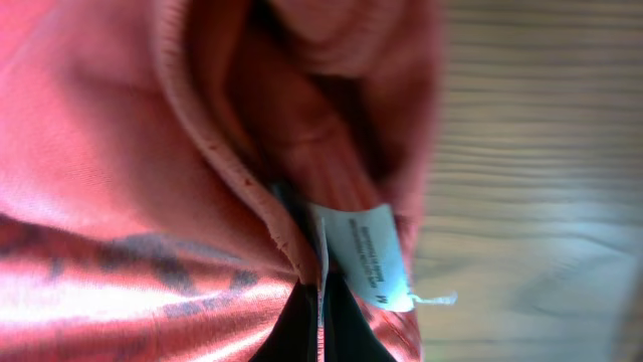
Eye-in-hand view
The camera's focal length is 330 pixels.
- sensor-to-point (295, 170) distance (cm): 12
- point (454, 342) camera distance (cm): 19
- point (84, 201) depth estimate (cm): 12
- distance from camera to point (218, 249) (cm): 13
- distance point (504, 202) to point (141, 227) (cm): 15
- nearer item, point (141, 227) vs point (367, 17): point (367, 17)
